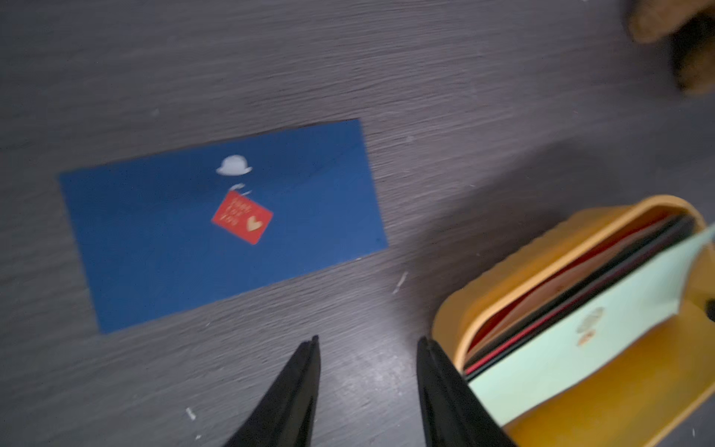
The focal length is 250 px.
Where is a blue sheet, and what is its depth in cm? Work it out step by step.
Location: (165, 263)
Edge pixels: (207, 145), (244, 291)
Span in pixels = √((244 - 207)² + (291 - 145)²) = 151 px
Physical span ≈ 11.0 cm
Distance from the camera = focal length × physical span / span in pixels = 250 × 11.0 / 151 = 18.2 cm
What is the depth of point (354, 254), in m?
0.216
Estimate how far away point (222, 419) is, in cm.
19.3
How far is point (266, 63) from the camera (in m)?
0.204
